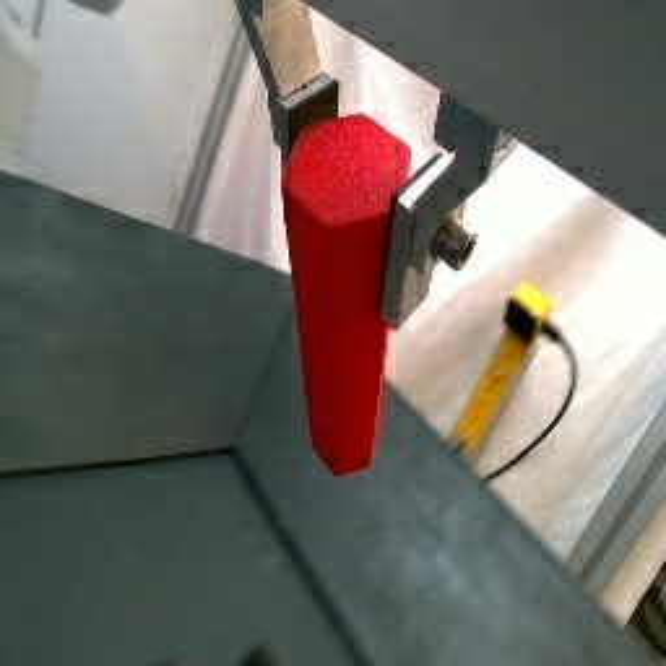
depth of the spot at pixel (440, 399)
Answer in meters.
0.614 m
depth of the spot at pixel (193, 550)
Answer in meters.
0.402 m
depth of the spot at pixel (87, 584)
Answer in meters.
0.325 m
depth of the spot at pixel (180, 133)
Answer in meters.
1.003 m
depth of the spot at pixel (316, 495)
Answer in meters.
0.494 m
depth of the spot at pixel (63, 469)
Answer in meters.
0.386 m
